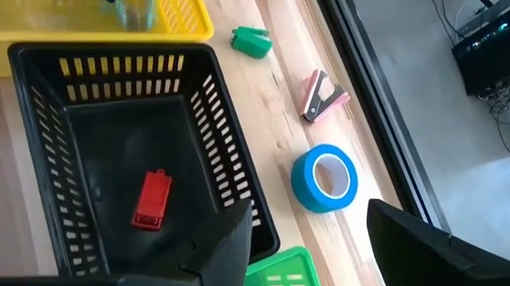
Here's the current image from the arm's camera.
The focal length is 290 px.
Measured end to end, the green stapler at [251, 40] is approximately 41 mm.
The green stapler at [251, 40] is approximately 28 mm in width.
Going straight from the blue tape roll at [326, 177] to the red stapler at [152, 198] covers 165 mm.
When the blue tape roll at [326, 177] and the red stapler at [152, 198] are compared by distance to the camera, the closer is the red stapler.
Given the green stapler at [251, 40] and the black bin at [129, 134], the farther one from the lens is the green stapler.
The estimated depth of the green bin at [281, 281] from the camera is 211 mm.
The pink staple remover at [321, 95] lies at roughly 303 mm from the camera.
